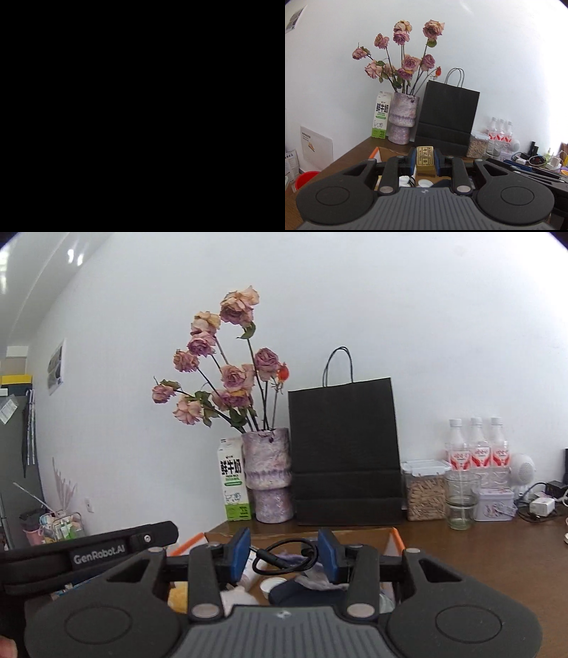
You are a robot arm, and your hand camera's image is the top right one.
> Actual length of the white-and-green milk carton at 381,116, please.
237 millimetres
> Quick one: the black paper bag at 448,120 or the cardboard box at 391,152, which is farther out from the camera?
The black paper bag
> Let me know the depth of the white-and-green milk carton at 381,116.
629 millimetres
